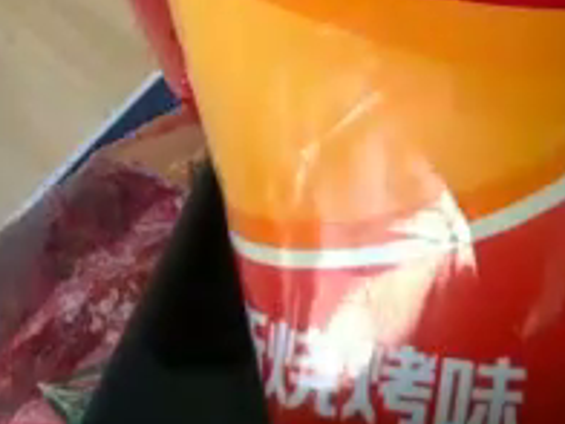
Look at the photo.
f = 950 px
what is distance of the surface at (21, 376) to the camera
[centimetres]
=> The surface at (21, 376) sits about 9.9 centimetres away.
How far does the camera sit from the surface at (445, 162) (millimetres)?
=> 65 millimetres or so.
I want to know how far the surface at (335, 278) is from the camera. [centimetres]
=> The depth is 6.9 centimetres.
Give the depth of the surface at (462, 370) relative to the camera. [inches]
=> About 2.7 inches.
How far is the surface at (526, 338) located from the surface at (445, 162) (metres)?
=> About 0.014 metres apart.
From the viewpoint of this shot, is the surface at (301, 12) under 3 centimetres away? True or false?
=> False
